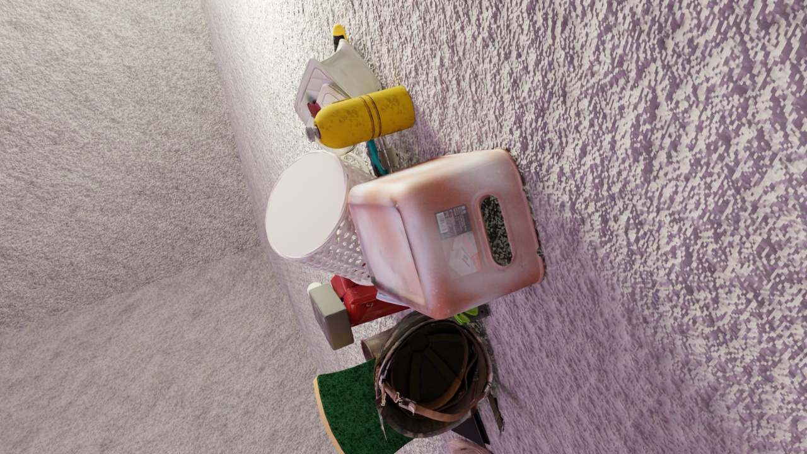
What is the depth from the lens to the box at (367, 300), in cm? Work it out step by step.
Edges: (330, 283), (407, 307)
Real span across the view ~ 16.1 cm
Span in pixels = sqrt((407 - 330)**2 + (307 - 283)**2) = 81 px
Focal length ~ 580 px
Depth = focal length * real span / span in pixels = 580 * 16.1 / 81 = 115.3 cm
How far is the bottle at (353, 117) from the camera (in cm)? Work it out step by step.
Edges: (306, 134), (412, 102)
Real span across the view ~ 17.3 cm
Span in pixels = sqrt((412 - 306)**2 + (134 - 102)**2) = 111 px
Depth = focal length * real span / span in pixels = 580 * 17.3 / 111 = 90.4 cm
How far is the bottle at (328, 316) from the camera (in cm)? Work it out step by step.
Edges: (318, 282), (344, 346)
Real span across the view ~ 14.1 cm
Span in pixels = sqrt((344 - 318)**2 + (346 - 282)**2) = 69 px
Depth = focal length * real span / span in pixels = 580 * 14.1 / 69 = 118.5 cm
